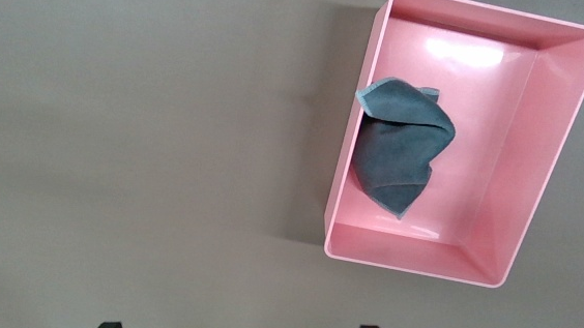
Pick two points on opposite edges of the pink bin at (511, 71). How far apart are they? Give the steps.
Actual size: about 32.3 cm
Edges: (427, 274), (495, 7)
Size in pixels = sqrt((495 - 427)^2 + (274 - 7)^2) = 276 px
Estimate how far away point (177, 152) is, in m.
0.572
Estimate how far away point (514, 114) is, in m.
0.546
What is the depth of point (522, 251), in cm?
60.7
